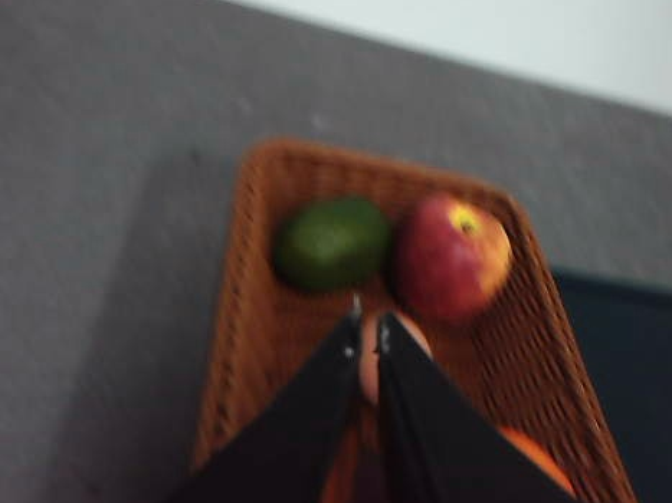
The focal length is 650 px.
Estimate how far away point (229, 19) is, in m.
0.672
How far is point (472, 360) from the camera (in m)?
0.405
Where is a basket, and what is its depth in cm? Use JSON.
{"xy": [256, 306], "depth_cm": 33.8}
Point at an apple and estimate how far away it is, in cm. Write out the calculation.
Location: (453, 257)
Edges: (421, 320), (473, 204)
Apparent span = sqrt((473 - 421)^2 + (320 - 204)^2) = 127 px
Physical span ≈ 7.9 cm
Distance from the camera = focal length * physical span / apparent span = 650 * 7.9 / 127 = 40.4 cm
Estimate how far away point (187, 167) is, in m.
0.476
